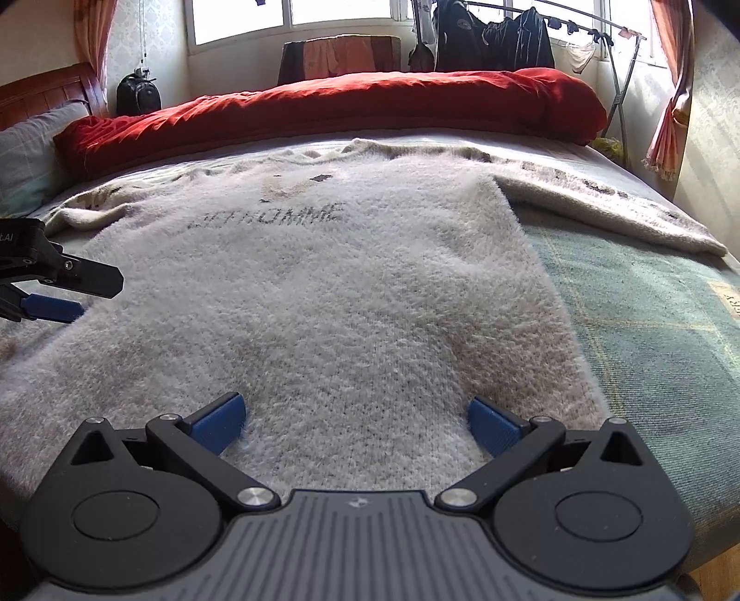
the spot at pixel 287,156 depth (inches) = 19
the spot at pixel 114,116 depth (inches) = 51
the spot at pixel 554,380 depth (inches) = 5
the spot at pixel 256,58 depth (inches) = 74
the spot at pixel 286,276 depth (inches) = 9
the spot at pixel 613,283 depth (inches) = 8
